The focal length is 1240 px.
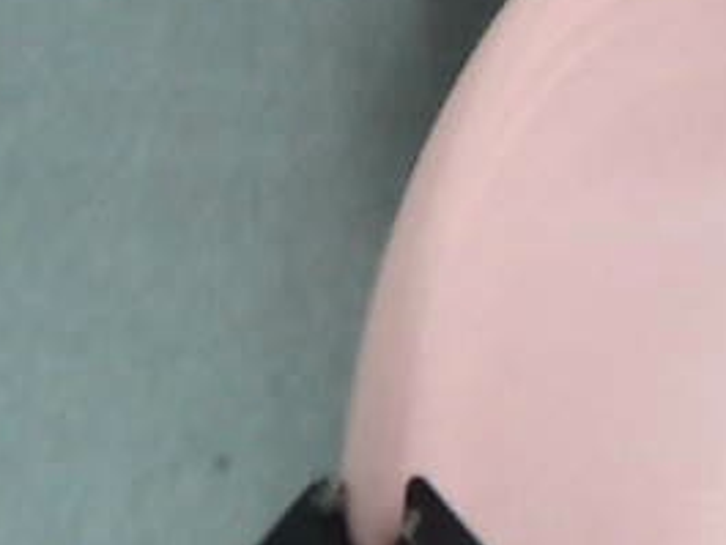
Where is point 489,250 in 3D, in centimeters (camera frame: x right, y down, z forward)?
(1.7, -0.3, 16.8)

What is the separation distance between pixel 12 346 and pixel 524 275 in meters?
0.26

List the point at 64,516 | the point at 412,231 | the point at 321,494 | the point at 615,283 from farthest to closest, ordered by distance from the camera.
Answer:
the point at 64,516, the point at 615,283, the point at 412,231, the point at 321,494

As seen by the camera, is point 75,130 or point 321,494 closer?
point 321,494

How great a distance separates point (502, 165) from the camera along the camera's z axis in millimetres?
168

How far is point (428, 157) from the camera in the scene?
152 mm

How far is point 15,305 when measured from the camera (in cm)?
40.0

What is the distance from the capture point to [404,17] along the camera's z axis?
1.334 feet

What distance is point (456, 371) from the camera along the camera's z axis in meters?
0.16

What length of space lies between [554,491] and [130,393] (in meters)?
0.24

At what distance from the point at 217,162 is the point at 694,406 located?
0.24m

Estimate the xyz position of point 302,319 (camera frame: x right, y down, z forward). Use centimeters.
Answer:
(-1.9, 1.5, 39.3)

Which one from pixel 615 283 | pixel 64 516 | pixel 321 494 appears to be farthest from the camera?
pixel 64 516

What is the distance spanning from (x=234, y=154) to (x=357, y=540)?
288 mm

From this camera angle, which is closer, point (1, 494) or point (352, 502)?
point (352, 502)

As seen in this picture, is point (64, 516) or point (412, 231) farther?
point (64, 516)

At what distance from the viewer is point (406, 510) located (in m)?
0.11

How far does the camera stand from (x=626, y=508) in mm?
178

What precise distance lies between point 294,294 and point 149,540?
8.7 centimetres

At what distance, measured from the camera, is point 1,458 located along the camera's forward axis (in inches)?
15.44

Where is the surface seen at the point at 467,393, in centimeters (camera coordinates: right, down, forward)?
(1.4, 1.6, 16.5)

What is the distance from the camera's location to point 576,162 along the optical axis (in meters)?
0.18

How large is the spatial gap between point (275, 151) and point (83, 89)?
6.8 cm
